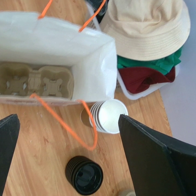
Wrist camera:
Q1. What is the depth value of pixel column 87, row 187?
A1. 47.7 cm.

Q2. Is pixel column 31, row 117 out past 100 cm from the camera? Write 1 for yes and 0 for no.
A2. 0

Q3. How far are pixel column 134, row 80 and pixel column 143, row 111 from each other?
A3. 21.0 cm.

Q4. How much distance separates the camera from pixel column 144, row 178?
A4. 10.4 cm.

Q5. Looking at this photo, what's the depth of pixel column 134, row 80?
A5. 53.5 cm.

Q6. What distance separates pixel column 133, row 133 from the camera?
A6. 12.1 cm.

